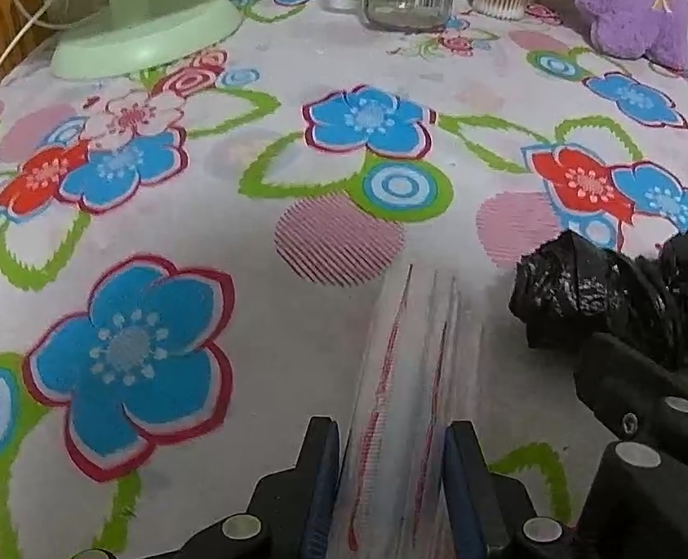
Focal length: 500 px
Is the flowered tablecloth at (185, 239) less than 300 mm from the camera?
yes
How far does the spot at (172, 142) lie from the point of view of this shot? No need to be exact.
approx. 261 mm
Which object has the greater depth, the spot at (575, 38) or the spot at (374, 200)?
the spot at (575, 38)
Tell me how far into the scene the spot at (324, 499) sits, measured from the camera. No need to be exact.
approx. 90 mm
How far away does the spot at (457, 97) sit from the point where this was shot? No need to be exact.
approx. 297 mm
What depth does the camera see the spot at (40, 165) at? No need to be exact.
approx. 256 mm
